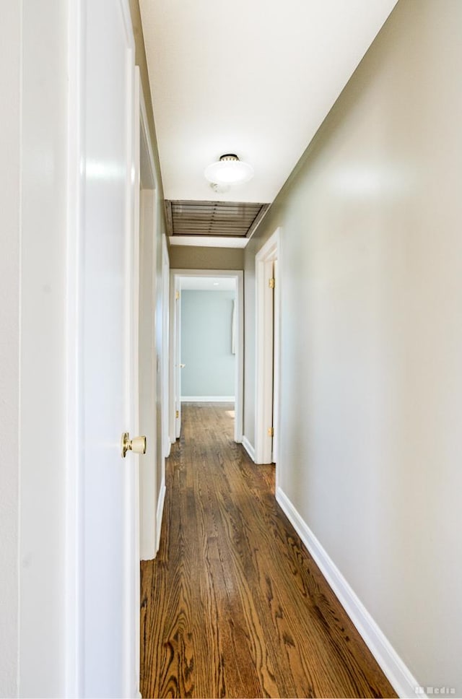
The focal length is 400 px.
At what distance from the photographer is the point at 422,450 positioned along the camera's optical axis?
4.09ft

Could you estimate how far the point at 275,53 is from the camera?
1.64 metres

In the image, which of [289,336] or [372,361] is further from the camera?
[289,336]

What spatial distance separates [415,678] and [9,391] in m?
1.55

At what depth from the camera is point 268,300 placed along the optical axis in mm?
3955

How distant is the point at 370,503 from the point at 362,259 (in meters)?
0.99

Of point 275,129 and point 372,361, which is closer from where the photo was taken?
point 372,361

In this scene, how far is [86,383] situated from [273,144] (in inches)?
87.2

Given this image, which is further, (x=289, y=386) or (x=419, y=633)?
(x=289, y=386)

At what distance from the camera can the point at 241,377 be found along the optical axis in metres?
4.80

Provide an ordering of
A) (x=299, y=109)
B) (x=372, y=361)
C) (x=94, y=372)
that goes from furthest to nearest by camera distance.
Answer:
(x=299, y=109) → (x=372, y=361) → (x=94, y=372)

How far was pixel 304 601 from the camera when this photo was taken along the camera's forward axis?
183 cm

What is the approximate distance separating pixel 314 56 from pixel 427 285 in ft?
3.71

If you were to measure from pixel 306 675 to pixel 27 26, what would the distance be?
1849 millimetres

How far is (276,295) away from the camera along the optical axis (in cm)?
326

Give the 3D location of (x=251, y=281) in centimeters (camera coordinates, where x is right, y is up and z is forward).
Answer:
(22, 73, 436)

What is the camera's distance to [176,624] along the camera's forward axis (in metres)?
1.67

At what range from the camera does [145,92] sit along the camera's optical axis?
1668 mm

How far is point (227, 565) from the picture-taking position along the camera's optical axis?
2129mm

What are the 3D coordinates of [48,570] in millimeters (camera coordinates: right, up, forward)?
(-212, -257, 467)

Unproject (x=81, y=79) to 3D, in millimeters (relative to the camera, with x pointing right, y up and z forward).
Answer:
(-218, 394, 585)

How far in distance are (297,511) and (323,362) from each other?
1056 millimetres

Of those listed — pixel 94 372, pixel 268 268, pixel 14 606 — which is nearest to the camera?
pixel 14 606
